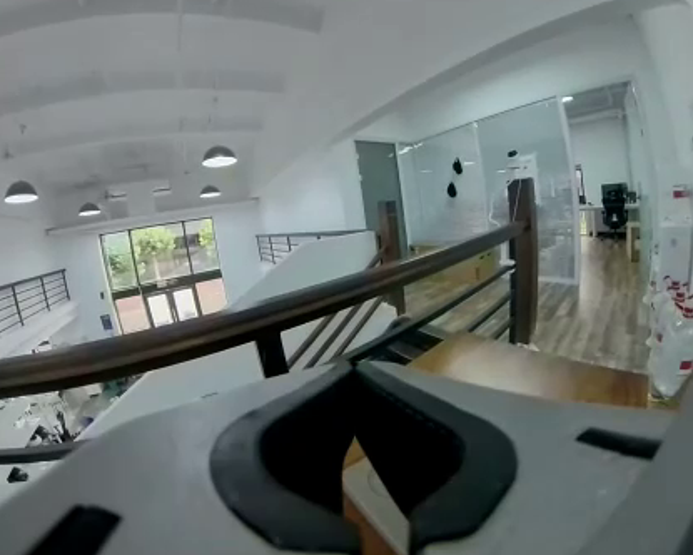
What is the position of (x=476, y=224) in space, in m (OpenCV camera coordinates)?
(2.146, -0.823, 3.799)

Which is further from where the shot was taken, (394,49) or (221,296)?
(221,296)

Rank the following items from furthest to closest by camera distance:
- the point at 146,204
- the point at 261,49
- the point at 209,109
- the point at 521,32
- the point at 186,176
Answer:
1. the point at 186,176
2. the point at 146,204
3. the point at 209,109
4. the point at 261,49
5. the point at 521,32

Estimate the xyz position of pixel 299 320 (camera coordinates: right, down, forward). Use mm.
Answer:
(-108, 101, 587)

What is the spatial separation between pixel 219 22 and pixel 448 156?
397.9cm

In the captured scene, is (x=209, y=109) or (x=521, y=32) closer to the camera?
(x=521, y=32)

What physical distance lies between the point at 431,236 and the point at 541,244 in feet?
6.518

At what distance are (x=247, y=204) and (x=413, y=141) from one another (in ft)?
16.263

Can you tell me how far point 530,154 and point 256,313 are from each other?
390.4cm

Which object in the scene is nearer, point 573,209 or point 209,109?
point 573,209

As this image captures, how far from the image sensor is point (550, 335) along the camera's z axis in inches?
75.86

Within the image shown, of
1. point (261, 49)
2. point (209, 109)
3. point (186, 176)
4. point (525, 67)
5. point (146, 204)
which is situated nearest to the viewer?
point (525, 67)

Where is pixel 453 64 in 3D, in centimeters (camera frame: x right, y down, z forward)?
(82.1, -158.7, 141.0)

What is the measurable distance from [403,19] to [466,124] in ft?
7.540

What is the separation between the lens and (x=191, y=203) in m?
6.023

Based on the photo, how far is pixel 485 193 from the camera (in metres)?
3.501

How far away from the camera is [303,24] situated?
226.8 centimetres

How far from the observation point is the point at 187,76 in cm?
283.5

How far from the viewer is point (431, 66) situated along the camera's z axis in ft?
5.096

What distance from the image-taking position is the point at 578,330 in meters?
1.839

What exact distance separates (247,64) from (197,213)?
460.2 cm

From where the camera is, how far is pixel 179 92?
10.221 feet

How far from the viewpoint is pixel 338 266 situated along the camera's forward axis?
8.134ft
